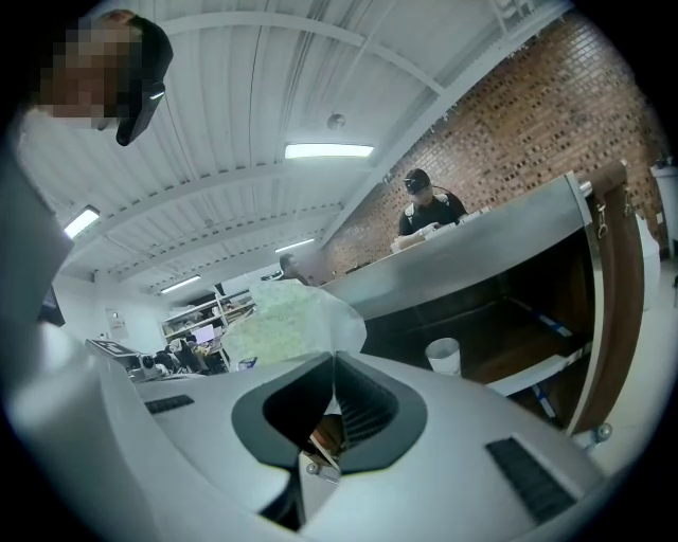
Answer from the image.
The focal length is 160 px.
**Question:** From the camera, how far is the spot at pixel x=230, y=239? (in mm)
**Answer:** The depth is 2459 mm.

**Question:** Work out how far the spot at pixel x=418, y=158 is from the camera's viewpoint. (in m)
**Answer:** Close to 1.655 m.

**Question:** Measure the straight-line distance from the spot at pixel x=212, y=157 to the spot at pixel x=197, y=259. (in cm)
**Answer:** I'd say 235.1 cm.

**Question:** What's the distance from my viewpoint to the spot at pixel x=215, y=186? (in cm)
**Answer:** Depth: 138.6 cm.

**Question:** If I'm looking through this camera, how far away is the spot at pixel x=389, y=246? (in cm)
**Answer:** It's roughly 262.4 cm from the lens.

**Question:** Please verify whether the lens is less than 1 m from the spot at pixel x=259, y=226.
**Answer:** No

